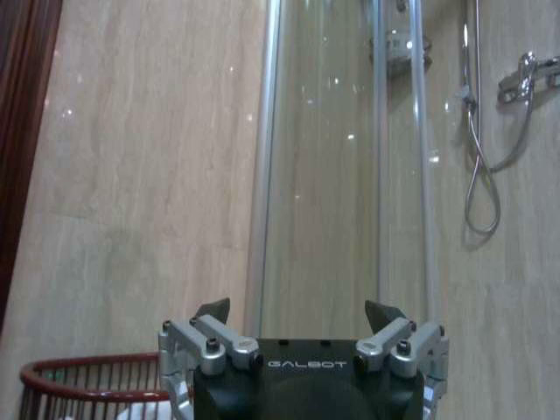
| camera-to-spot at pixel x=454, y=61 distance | 1338 millimeters. |
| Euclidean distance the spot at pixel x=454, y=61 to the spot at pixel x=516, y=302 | 839 millimeters. |
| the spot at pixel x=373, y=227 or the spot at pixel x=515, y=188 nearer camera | The spot at pixel x=373, y=227. |
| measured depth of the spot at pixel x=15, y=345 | 482 millimeters. |
